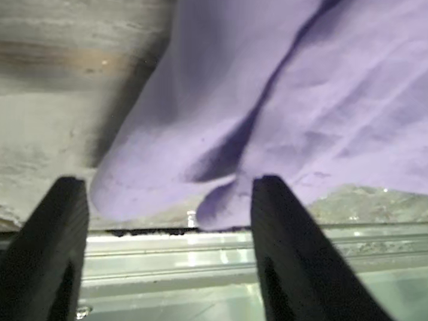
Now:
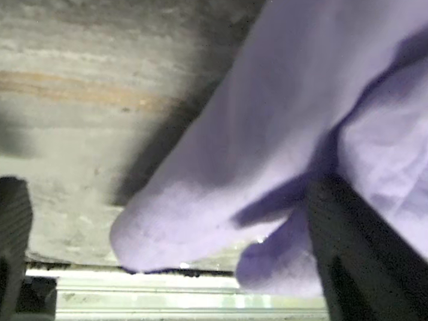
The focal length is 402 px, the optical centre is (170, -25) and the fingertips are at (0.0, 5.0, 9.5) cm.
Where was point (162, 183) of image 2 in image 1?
[128, 134]
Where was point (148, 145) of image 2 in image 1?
[116, 104]
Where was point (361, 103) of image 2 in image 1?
[296, 46]
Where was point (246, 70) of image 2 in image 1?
[181, 18]
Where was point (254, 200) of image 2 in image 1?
[211, 145]
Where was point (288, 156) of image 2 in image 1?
[234, 97]
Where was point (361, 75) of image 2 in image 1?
[290, 18]
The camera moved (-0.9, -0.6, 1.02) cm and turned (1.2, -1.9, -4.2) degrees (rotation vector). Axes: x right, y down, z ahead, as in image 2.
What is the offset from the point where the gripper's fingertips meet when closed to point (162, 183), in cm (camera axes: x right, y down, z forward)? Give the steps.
Match in image 1: (128, 134)
Lens distortion: small
Corrected for the turn = (128, 134) rotated by (-1.2, 1.9, 4.2) degrees = (129, 140)
Parallax in y = 140 - 183 = -43 px
Pixels from centre = 140 - (-25) = 165 px
Depth = (focal length × move down - pixels from centre × move ahead) / parallax = (402 × (-0.6) - 165 × 1.02) / (-43) = (-241.2 - 168.3) / (-43) = -409.5 / (-43) = 9.5 cm
Right of the camera ≈ -0.2 cm
Down from the camera ≈ 4.6 cm
Offset = (right, down, depth) - fingertips = (-0.2, 4.6, 9.5) - (0.0, 5.0, 9.5) = (-0.2, -0.4, 0.0) cm
Between the fingers? yes
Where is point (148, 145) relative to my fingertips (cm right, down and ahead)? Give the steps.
Match in image 1: (116, 104)
Lens distortion: small
Corrected for the turn = (116, 104) rotated by (-1.2, 1.9, 4.2) degrees = (120, 109)
Parallax in y = 109 - 145 = -36 px
Pixels from centre = 109 - (-25) = 134 px
Depth = (focal length × move down - pixels from centre × move ahead) / parallax = (402 × (-0.6) - 134 × 1.02) / (-36) = (-241.2 - 136.68) / (-36) = -377.88 / (-36) = 10.5 cm
Right of the camera ≈ -0.6 cm
Down from the camera ≈ 4.2 cm
Offset = (right, down, depth) - fingertips = (-0.6, 4.2, 10.5) - (0.0, 5.0, 9.5) = (-0.6, -0.8, 1.0) cm
Between the fingers? maybe
